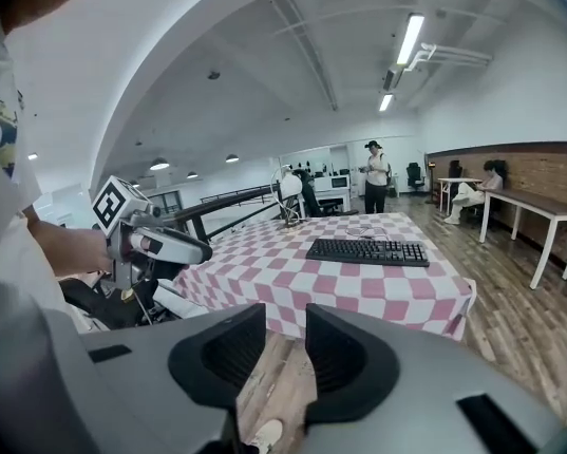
Q1. Which is the far one, point (377, 244) or point (268, 346)? Tell me briefly.
A1. Farther: point (268, 346)

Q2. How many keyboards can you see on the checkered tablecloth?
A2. Just one.

Q3. How far does point (378, 102) lie from the point of view of this shot? Tell me briefly.
A3. About 4.316 meters from the camera.

Q4. Where along the depth axis is the keyboard at (367, 252), counting from the camera? Tell me briefly.
A4. Approximately 0.526 meters.

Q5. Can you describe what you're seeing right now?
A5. I see a black keyboard on a table with a pink and white checkered cloth, in a large room with wooden flooring and a few people around.

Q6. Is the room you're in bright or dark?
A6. Bright, with ceiling lights on.

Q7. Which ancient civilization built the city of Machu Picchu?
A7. Machu Picchu was built by the Inca.

